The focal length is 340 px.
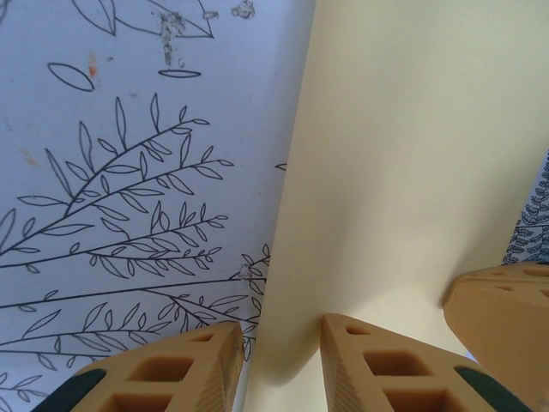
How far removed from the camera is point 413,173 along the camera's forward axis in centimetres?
9.4

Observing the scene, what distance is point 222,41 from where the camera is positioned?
0.067 metres

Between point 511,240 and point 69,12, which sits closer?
point 69,12

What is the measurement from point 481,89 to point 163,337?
0.356ft

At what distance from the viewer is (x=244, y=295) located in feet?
0.290

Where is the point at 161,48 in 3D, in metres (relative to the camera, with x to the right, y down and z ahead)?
(-0.021, -0.030, 0.064)

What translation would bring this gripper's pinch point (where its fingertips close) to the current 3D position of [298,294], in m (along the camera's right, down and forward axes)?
(0.006, -0.010, 0.000)

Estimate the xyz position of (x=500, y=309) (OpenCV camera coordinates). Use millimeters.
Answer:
(67, 30, 97)

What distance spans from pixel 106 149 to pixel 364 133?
0.194 ft

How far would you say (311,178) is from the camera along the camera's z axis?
0.083 meters

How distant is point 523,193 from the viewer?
11.4 centimetres

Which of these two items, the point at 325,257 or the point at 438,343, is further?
the point at 438,343

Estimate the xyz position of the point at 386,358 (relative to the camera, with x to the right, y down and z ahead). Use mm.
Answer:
(25, 32, 72)

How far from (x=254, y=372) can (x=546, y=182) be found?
0.117m

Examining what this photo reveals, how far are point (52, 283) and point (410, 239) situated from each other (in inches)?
3.70

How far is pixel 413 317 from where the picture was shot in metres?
0.114

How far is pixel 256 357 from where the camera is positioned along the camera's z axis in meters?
0.096

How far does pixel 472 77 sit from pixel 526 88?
0.89 inches

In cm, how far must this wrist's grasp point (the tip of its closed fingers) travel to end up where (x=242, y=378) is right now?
1.9

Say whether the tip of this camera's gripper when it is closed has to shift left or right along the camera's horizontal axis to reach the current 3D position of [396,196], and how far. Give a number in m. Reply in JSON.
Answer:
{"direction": "right", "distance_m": 0.033}

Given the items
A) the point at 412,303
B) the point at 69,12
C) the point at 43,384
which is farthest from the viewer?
the point at 412,303

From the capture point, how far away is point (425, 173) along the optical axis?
9.6cm

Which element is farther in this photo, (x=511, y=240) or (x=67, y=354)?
(x=511, y=240)

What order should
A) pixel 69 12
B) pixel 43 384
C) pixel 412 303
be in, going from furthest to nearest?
pixel 412 303 > pixel 43 384 > pixel 69 12

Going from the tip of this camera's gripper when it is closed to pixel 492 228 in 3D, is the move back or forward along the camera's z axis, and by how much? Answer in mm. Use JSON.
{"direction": "forward", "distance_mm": 21}

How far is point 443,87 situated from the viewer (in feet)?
0.291
